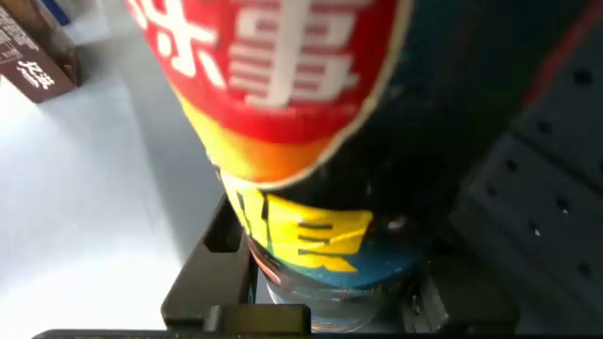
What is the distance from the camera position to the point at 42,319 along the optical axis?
210 millimetres

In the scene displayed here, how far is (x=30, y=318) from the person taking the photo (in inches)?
8.30
